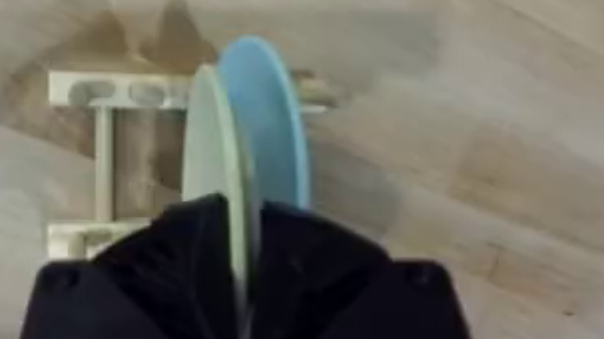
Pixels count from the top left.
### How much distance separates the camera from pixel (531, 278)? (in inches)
15.8 in

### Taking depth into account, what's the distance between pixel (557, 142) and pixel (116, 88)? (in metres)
0.231 m

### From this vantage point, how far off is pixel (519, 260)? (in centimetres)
39.9 cm

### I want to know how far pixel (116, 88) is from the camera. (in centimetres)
31.1 cm

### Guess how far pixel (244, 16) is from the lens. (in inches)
13.4 in

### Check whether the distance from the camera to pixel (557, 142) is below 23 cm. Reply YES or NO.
NO

